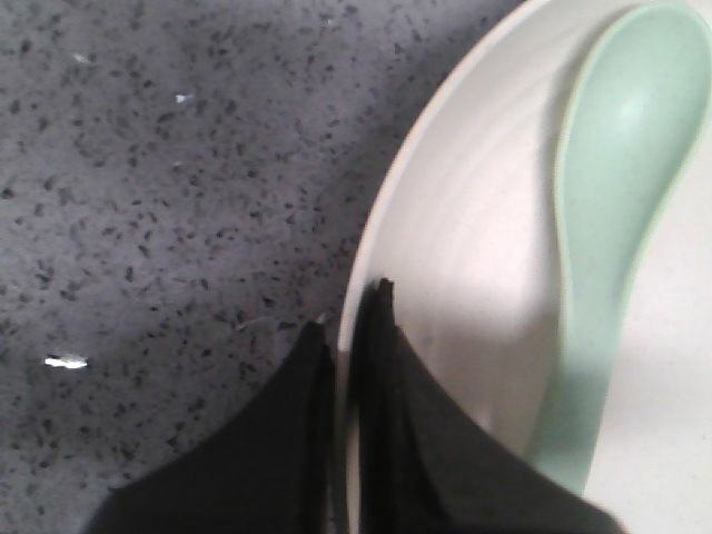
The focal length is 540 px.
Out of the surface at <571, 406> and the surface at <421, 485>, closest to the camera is the surface at <421, 485>.
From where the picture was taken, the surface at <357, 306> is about 12 cm away.
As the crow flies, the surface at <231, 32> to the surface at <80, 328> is 8 cm.
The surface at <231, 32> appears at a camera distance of 14 cm.
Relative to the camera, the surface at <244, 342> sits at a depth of 13 cm.
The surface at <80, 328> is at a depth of 13 cm.
